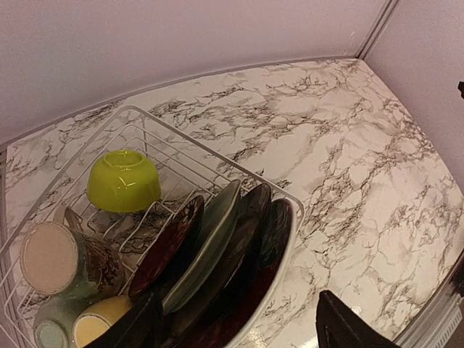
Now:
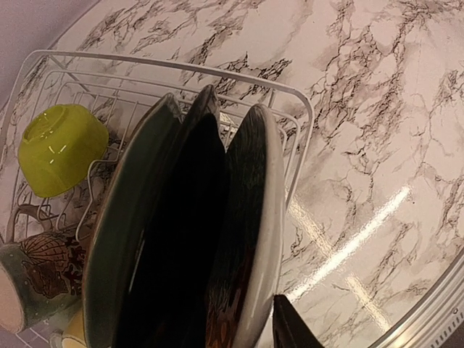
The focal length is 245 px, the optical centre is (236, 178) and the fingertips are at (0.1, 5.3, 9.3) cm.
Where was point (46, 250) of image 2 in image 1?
[95, 246]
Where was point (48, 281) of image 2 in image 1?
[94, 267]
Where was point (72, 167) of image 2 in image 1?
[132, 199]
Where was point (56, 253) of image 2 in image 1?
[100, 252]
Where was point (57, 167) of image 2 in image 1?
[121, 194]
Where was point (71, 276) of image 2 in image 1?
[104, 274]
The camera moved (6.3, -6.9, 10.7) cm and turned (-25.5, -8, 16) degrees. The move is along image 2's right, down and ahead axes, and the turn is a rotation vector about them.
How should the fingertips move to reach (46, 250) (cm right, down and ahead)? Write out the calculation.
In image 1: (95, 246)
Lens distortion: too large to triangulate
Depth by eye ≈ 17.4 cm
Right of the camera ≈ -17.8 cm
Down from the camera ≈ 6.7 cm
Offset = (right, down, depth) - fingertips = (-17.8, 6.7, 17.4) - (0.1, 5.3, 9.3) = (-17.9, 1.4, 8.1) cm
Would closing now pinch that exact spot? no
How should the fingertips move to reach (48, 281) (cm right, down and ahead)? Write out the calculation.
In image 1: (94, 267)
Lens distortion: too large to triangulate
Depth by eye ≈ 15.8 cm
Right of the camera ≈ -16.5 cm
Down from the camera ≈ 9.0 cm
Offset = (right, down, depth) - fingertips = (-16.5, 9.0, 15.8) - (0.1, 5.3, 9.3) = (-16.6, 3.7, 6.5) cm
Would closing now pinch that exact spot? no
